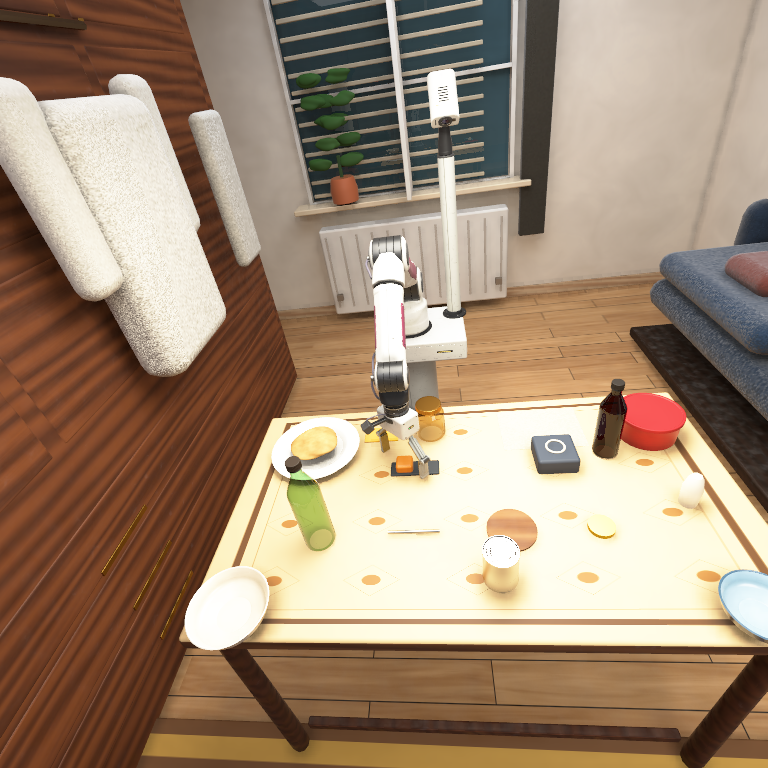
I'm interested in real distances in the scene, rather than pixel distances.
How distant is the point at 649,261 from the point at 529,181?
1.246 m

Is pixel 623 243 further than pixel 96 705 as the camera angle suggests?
Yes

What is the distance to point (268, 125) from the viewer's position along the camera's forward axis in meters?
3.065

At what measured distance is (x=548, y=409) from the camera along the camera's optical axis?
1.286 m

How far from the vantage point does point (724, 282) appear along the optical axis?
2.068 m

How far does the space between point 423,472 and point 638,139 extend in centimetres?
309.2

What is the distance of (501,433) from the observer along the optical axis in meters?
1.232

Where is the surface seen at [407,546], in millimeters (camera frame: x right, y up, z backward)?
(53, -366, -984)

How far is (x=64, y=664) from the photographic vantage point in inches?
45.27

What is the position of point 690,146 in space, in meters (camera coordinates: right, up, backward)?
(2.076, 1.609, -2.960)

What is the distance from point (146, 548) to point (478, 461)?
116.1cm

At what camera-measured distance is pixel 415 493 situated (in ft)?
3.619

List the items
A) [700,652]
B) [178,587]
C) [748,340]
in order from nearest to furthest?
[700,652]
[178,587]
[748,340]

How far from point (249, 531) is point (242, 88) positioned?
3071 millimetres

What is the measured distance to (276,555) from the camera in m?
1.014

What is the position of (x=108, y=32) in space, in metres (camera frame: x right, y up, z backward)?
(-0.941, 1.201, -1.492)

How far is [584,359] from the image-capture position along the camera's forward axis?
281.1cm

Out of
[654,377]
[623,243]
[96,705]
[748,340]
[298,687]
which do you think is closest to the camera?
[96,705]

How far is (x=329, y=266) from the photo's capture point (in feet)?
11.270

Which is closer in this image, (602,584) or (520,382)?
(602,584)

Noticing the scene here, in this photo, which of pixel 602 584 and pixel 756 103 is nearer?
pixel 602 584

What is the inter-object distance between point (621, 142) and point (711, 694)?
3129 mm

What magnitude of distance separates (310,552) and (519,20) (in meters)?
3.216
